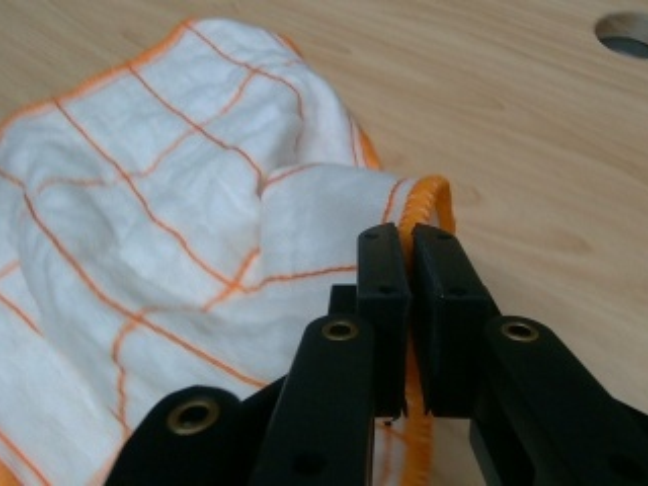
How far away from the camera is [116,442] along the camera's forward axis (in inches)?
6.24

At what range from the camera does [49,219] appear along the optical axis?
0.204 metres

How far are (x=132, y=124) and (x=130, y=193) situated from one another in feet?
0.163

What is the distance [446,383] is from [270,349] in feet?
0.317

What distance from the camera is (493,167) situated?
0.680 ft

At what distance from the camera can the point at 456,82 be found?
9.59 inches

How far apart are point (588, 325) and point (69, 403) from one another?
195 mm

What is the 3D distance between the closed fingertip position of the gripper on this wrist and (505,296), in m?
0.081

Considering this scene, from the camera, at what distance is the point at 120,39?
29.7 centimetres

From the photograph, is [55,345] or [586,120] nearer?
[55,345]

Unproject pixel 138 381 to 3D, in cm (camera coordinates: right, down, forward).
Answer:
(-6.6, 5.0, 16.4)

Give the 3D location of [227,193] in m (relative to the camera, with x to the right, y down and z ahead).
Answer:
(-0.042, -0.022, 0.198)

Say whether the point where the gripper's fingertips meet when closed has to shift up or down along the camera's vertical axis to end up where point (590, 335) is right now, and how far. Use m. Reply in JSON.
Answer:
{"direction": "down", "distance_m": 0.028}

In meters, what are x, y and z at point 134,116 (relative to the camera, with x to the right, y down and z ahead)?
(-0.102, -0.069, 0.247)

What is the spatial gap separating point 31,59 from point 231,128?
0.548 ft

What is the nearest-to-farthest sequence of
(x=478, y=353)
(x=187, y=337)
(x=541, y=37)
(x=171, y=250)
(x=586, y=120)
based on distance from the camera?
(x=478, y=353) < (x=187, y=337) < (x=171, y=250) < (x=586, y=120) < (x=541, y=37)

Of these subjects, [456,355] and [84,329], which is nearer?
[456,355]

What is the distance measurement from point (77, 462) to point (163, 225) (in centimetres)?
9.4

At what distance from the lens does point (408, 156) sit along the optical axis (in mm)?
216

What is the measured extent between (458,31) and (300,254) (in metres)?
0.194

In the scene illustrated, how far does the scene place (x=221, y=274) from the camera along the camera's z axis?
0.607ft

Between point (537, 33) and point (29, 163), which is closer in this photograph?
point (29, 163)

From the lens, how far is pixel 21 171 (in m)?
0.233

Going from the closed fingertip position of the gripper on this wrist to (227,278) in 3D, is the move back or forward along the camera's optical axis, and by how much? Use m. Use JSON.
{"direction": "forward", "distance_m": 0.073}

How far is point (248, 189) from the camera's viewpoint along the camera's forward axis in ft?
0.647

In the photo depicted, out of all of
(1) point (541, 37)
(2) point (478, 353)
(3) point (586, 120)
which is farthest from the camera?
(1) point (541, 37)

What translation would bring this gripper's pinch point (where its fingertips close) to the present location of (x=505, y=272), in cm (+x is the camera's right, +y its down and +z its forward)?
(5.7, 0.6, 6.5)
